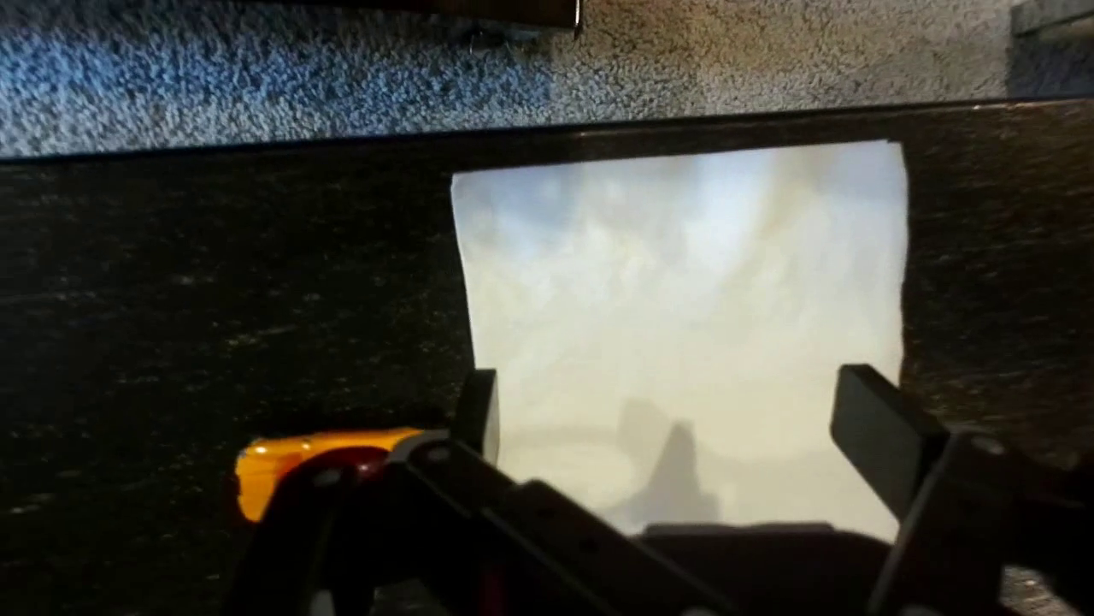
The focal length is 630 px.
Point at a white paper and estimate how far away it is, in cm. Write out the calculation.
Pixel: (685, 279)
Endpoints: (473, 340), (901, 340)
Span in the image = 901 - 473 = 428 px
Physical span ~ 16.6 cm
Distance = focal length * physical span / span in the image = 630 * 16.6 / 428 = 24.4 cm
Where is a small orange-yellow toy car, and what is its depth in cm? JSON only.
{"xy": [271, 456], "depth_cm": 20.0}
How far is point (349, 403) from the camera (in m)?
0.217
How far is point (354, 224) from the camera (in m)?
0.208
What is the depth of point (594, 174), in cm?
21.6
